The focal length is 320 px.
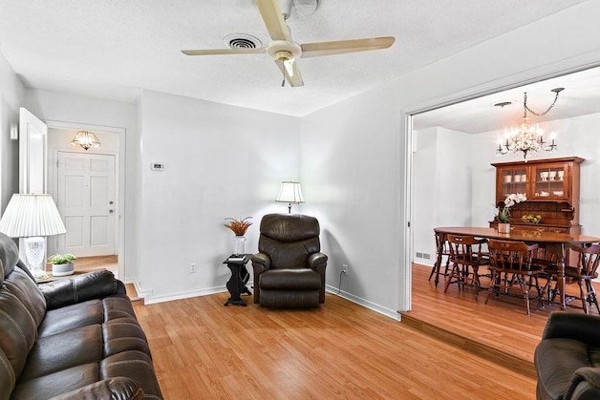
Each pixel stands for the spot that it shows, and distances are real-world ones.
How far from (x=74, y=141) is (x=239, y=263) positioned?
14.4 feet

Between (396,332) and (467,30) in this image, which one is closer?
(467,30)

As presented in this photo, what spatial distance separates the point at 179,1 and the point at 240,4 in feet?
1.30

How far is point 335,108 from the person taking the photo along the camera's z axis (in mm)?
4336

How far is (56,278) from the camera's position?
3.00m

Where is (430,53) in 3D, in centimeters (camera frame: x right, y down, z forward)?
(115, -129, 281)

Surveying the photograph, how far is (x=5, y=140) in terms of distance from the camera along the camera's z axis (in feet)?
9.64

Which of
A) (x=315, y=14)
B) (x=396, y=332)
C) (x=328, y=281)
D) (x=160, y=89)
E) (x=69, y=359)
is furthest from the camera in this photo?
(x=328, y=281)

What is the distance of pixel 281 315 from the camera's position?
3488 millimetres

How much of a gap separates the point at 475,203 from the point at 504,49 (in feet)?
15.3

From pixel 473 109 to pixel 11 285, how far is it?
5.38m

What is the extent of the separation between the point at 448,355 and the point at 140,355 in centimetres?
233

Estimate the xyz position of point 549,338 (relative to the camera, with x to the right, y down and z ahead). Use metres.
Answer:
(1.37, 0.76, 1.75)

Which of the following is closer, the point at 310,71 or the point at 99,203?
the point at 310,71

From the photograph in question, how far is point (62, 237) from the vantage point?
5896mm

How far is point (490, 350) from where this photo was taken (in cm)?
256

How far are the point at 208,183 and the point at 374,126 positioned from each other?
7.35 feet

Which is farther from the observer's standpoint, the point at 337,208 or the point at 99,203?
the point at 99,203

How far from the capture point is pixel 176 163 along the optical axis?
4.02m

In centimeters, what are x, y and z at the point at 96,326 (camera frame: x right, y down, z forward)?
(-117, 73, 183)

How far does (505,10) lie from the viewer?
2.16m

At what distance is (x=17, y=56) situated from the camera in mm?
2910

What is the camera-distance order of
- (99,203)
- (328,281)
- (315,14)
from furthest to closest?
(99,203)
(328,281)
(315,14)
